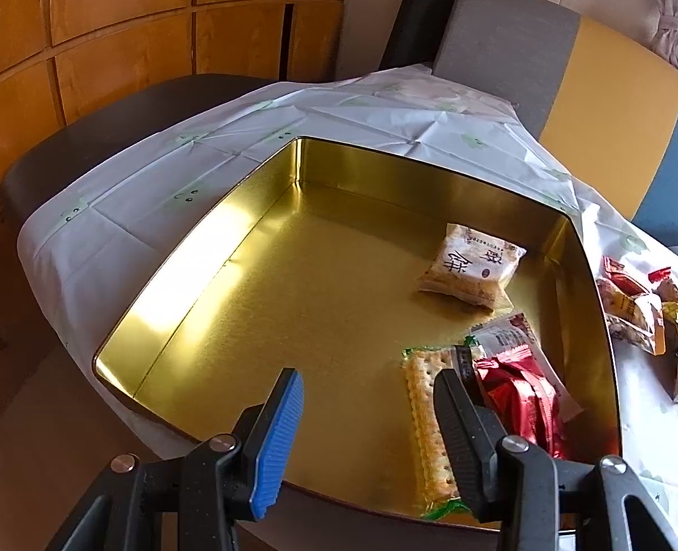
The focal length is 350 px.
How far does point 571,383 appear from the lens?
195 millimetres

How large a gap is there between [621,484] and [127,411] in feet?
0.820

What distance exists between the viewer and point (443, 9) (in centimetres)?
84.2

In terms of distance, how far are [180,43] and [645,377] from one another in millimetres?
1061

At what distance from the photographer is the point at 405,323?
0.239 m

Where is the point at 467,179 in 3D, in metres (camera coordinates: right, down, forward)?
(0.116, -0.089, 0.294)

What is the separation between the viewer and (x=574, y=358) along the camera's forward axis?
205mm

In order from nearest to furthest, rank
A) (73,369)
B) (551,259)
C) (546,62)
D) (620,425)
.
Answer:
(620,425) < (73,369) < (551,259) < (546,62)

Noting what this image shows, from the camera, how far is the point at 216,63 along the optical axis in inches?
31.86

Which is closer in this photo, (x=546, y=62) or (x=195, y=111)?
(x=195, y=111)

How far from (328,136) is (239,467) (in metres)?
0.431

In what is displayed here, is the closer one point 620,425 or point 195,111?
point 620,425

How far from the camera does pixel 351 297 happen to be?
0.251 m

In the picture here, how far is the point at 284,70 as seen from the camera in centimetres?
107.1

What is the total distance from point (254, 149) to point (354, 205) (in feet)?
0.548

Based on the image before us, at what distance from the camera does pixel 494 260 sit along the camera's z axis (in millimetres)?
248

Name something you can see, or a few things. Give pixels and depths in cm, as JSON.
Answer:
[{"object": "crinkled red foil packet", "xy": [523, 398], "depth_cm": 15.6}]

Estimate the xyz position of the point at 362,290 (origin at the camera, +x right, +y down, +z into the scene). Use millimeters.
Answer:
(17, 11, 256)
